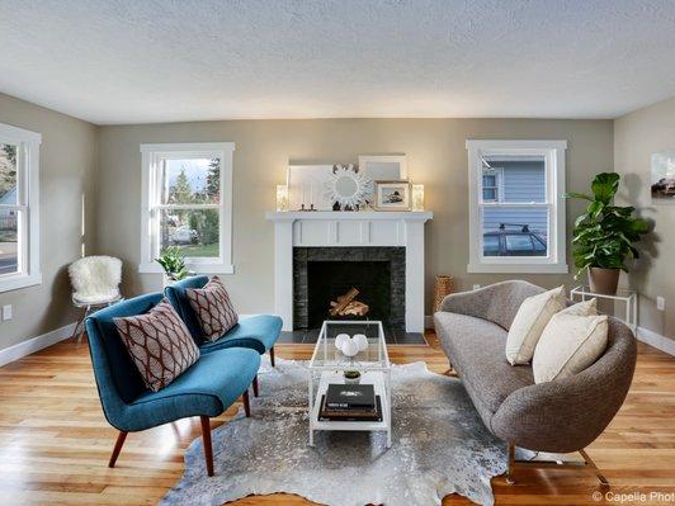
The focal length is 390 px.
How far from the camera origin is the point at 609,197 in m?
3.93

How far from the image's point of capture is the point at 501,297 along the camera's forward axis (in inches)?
123

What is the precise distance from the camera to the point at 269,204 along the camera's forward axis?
4.56m

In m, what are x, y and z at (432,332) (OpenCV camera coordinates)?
(1.06, 0.89, 4.32)

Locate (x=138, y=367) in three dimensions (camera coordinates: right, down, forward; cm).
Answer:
(-97, 56, 193)

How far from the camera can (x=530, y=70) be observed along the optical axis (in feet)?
9.77

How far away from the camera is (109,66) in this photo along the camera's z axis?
2.98 m

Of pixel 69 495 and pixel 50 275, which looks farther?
pixel 50 275

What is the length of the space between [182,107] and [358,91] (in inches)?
72.2

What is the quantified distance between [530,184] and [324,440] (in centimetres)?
380

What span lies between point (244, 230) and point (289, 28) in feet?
8.44

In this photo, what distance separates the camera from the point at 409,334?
4.27 m

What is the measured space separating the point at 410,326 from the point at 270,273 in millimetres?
1724

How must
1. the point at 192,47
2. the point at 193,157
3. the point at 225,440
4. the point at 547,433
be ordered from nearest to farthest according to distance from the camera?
the point at 547,433 → the point at 225,440 → the point at 192,47 → the point at 193,157

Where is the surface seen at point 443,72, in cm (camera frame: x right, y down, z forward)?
(84, -142, 304)

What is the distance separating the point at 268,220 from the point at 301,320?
3.96 ft

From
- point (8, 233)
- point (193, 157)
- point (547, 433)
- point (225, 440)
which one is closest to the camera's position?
point (547, 433)

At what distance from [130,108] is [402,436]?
13.0 ft

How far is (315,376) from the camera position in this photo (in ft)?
9.69

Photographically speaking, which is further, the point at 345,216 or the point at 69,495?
the point at 345,216

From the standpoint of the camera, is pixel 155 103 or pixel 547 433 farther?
pixel 155 103

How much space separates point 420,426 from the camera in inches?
92.0

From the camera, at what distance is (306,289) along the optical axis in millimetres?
4453
